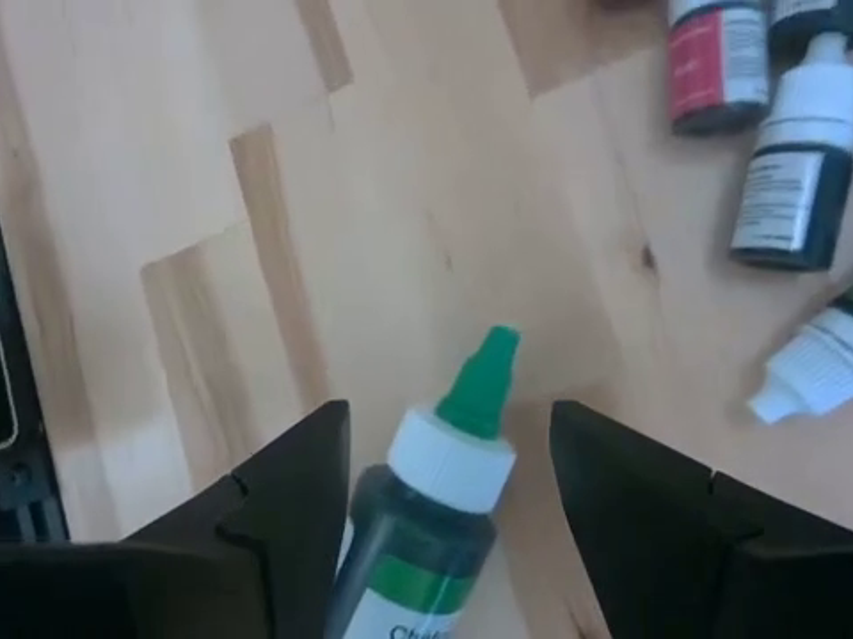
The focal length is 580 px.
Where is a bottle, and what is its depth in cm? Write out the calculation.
Pixel: (423, 499)
Opposite edges: (366, 469), (496, 501)
Span in the image = sqrt((496 - 366)^2 + (501 - 469)^2) = 134 px
Real span ≈ 3.0 cm
Depth = focal length * real span / span in the image = 580 * 3.0 / 134 = 13.0 cm
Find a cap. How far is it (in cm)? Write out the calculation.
Pixel: (452, 458)
Opposite edges: (432, 499), (509, 329)
Span in the image = sqrt((509 - 432)^2 + (499 - 329)^2) = 187 px
Real span ≈ 4.1 cm
Depth = focal length * real span / span in the image = 580 * 4.1 / 187 = 12.7 cm
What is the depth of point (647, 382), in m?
0.14
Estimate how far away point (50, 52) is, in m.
0.20
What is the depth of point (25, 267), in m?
0.20
